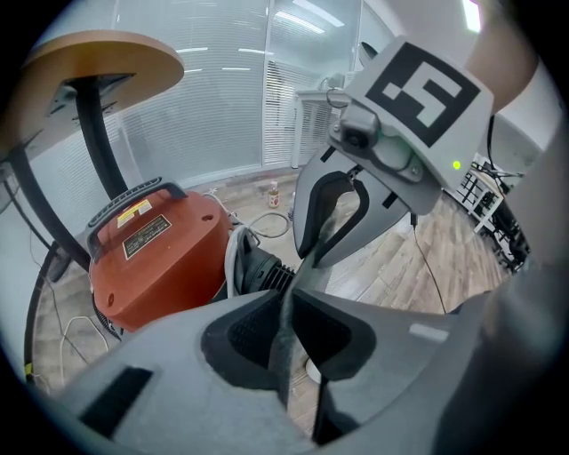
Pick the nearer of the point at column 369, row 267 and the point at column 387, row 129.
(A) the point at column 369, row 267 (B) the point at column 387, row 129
(B) the point at column 387, row 129
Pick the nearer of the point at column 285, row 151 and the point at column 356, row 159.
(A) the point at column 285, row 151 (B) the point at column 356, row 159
(B) the point at column 356, row 159
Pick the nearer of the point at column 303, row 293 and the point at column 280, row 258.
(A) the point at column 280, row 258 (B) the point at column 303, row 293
(B) the point at column 303, row 293
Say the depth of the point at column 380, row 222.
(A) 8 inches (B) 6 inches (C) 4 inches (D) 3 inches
(C) 4 inches
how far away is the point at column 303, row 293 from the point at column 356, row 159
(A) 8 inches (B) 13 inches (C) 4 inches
(C) 4 inches
